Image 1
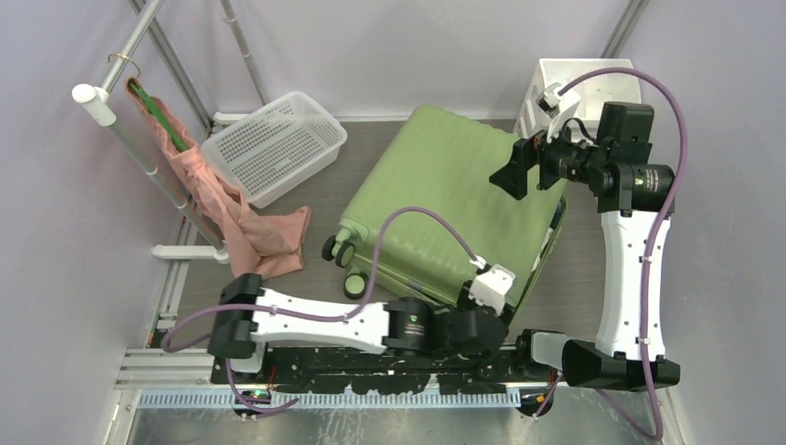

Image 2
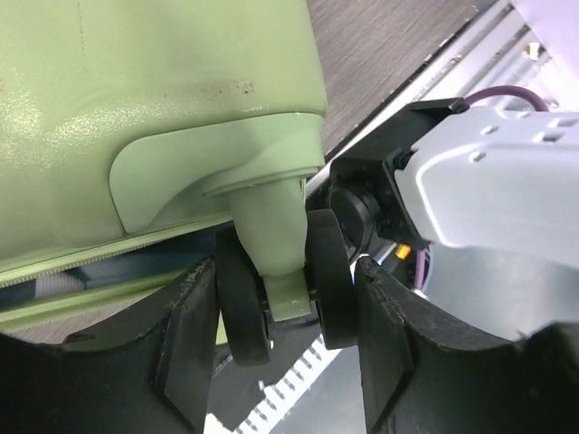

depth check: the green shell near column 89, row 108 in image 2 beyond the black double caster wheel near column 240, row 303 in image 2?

nope

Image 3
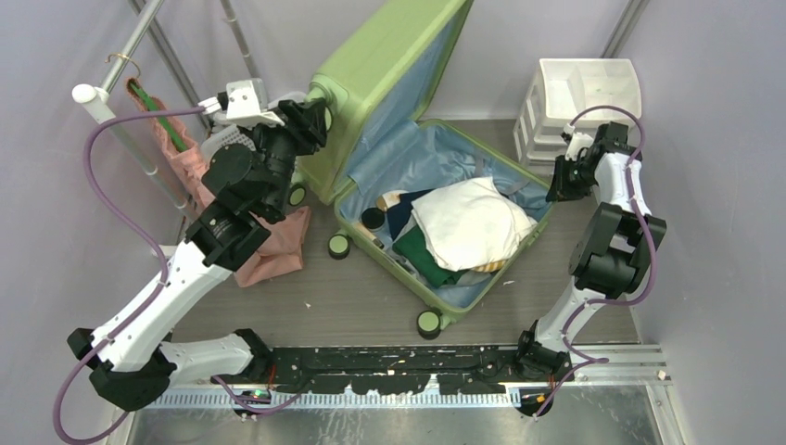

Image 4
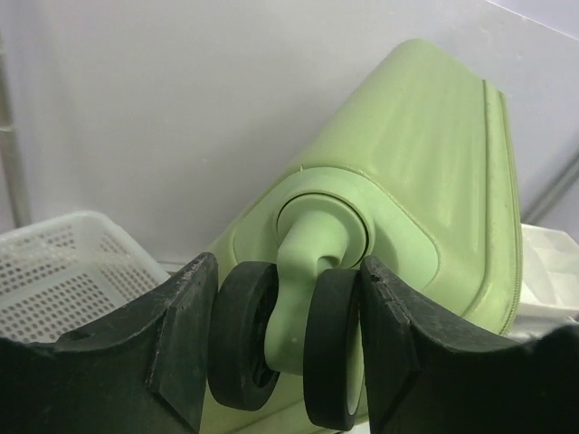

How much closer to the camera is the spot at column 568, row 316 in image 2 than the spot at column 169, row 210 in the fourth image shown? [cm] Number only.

27.1

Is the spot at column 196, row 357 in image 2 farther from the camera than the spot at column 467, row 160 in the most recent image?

nope

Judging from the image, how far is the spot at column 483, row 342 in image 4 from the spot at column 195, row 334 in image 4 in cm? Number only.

7.7

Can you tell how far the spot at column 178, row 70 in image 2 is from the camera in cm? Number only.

9.5

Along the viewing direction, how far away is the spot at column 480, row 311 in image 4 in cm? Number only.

15.9

